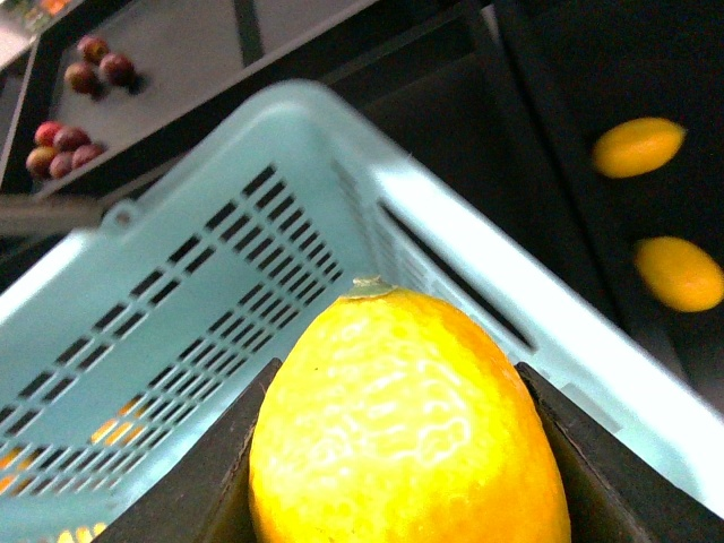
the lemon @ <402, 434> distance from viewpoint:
63 mm
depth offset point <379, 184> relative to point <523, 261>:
37 mm
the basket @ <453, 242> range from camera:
191 mm
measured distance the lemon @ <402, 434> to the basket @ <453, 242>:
138 mm
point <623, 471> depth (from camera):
66 mm
